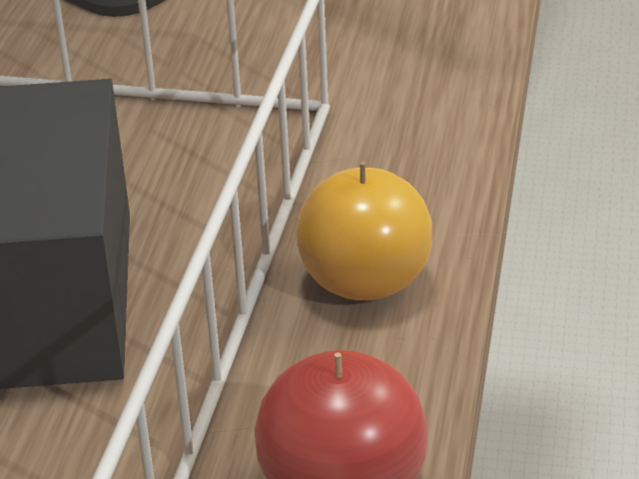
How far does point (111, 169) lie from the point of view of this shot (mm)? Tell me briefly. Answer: By my estimate, point (111, 169) is 701 mm from the camera.
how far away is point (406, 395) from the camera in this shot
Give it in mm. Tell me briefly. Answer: The depth of point (406, 395) is 596 mm.
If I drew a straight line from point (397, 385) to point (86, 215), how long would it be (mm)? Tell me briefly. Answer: The estimated distance from point (86, 215) to point (397, 385) is 151 mm.
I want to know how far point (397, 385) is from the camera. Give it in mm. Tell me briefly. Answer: Looking through the camera, point (397, 385) is about 596 mm away.
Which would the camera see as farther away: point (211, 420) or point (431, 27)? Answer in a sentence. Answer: Of point (211, 420) and point (431, 27), the one sitting further away is point (431, 27).
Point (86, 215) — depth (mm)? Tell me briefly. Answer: Measured from the camera, point (86, 215) is 651 mm away.
